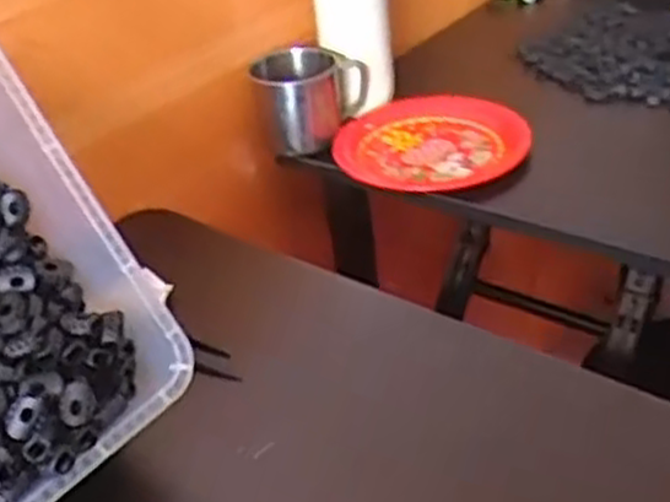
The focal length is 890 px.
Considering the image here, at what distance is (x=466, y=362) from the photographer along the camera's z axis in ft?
1.93

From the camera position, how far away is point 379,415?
0.60 m

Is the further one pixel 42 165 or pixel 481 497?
pixel 481 497

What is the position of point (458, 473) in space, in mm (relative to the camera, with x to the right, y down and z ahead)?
(78, 140, 576)

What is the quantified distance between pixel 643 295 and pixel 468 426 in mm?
290

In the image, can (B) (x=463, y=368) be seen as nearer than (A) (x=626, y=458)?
No

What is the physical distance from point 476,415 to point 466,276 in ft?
0.99

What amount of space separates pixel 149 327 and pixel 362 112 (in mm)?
442

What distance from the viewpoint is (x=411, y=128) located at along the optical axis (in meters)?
0.85

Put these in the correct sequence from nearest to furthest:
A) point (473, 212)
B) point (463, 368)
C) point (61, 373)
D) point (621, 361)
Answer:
point (61, 373), point (463, 368), point (473, 212), point (621, 361)

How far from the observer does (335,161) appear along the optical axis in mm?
792

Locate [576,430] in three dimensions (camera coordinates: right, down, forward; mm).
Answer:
(144, 107, 545)

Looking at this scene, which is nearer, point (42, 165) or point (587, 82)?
point (42, 165)

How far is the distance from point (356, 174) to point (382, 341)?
20.8 cm

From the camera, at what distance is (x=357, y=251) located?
0.92m

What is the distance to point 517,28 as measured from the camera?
1057mm

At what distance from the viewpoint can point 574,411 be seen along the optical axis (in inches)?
21.53

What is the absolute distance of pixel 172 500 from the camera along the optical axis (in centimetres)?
62.0

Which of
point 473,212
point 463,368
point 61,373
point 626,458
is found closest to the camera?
point 61,373

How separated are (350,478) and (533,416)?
0.13m

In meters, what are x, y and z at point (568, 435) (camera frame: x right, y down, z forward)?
(0.140, 0.110, 0.547)

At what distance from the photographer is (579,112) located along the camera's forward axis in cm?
87.5

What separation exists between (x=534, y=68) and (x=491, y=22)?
157 mm
